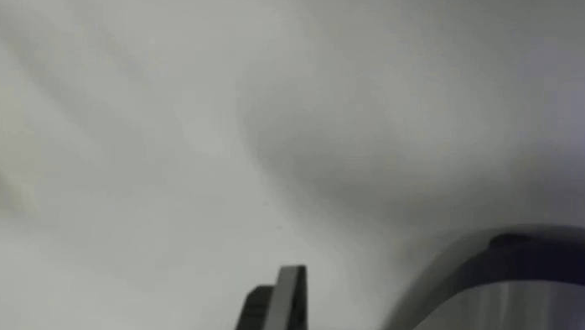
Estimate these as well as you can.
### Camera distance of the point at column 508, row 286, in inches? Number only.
6.6

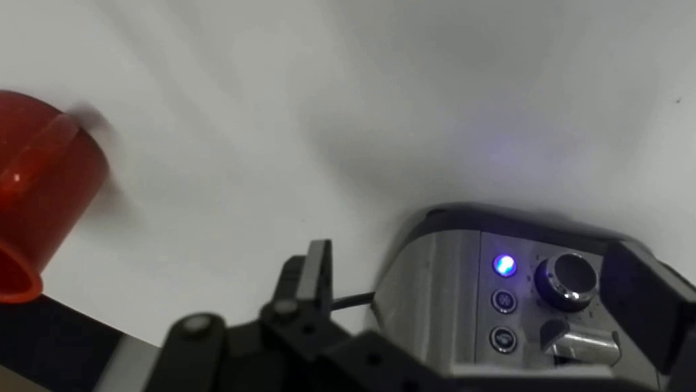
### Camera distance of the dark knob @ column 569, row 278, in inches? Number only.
8.4

